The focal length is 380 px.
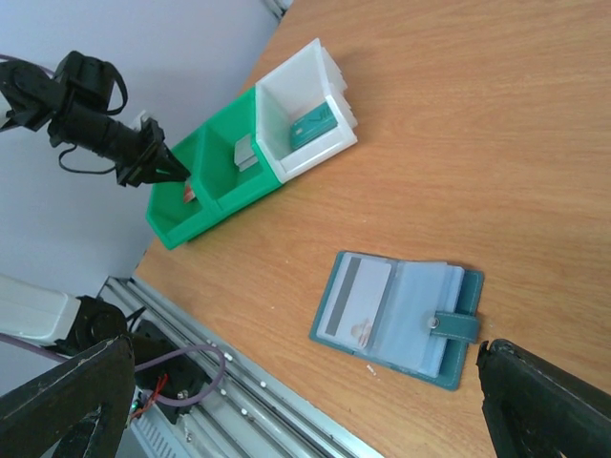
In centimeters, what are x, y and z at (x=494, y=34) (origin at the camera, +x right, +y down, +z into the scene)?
(22.9, -22.9, 44.4)

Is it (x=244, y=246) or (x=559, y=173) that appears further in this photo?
(x=244, y=246)

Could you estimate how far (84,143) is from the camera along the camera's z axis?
50.7 cm

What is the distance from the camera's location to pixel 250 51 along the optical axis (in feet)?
2.892

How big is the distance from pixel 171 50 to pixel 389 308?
0.692 metres

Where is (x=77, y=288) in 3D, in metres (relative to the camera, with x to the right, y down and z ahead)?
(-0.441, 0.122, 0.730)

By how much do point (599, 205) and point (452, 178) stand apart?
0.415ft

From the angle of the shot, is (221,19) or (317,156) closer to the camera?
(317,156)

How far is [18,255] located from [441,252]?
27.52 inches

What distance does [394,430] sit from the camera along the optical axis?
0.311 m

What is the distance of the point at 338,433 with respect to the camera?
13.41 inches

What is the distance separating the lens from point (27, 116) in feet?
1.467

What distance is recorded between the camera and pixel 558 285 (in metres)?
0.287

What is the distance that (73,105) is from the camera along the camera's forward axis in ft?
1.589

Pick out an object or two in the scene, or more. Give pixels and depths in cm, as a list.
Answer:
- holder (401, 316): 33.7 cm
- whitish credit card (358, 301): 37.5 cm

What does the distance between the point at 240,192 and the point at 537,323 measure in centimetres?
39.0

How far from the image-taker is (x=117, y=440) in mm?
87

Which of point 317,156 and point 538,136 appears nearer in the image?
point 538,136
